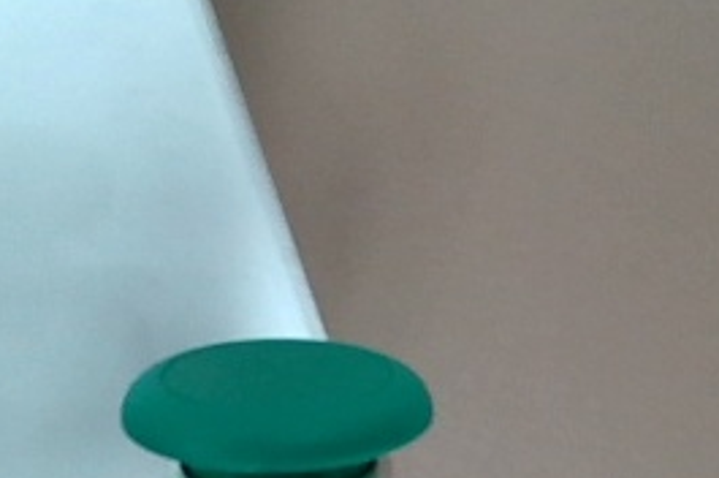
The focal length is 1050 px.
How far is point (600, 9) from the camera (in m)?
0.396
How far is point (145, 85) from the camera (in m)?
0.312
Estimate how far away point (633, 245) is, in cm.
38.9
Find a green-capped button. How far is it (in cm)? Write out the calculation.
Pixel: (278, 422)
Edges: (123, 425), (427, 425)
Size in pixels = 427 - 123 = 304 px
Physical size ≈ 3.8 cm
Distance from the camera = focal length * physical size / size in pixels = 1050 * 3.8 / 304 = 13.1 cm
